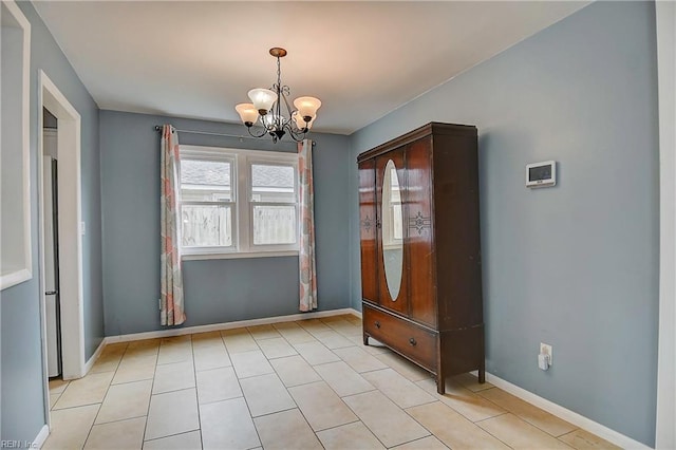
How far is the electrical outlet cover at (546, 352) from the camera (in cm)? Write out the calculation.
Edges: (548, 344), (548, 365)
True span ≈ 13.9 cm
Span in pixels = 365 - 344 = 21 px
Focal length ≈ 360 px
Distance = focal length · true span / span in pixels = 360 · 13.9 / 21 = 238.3 cm
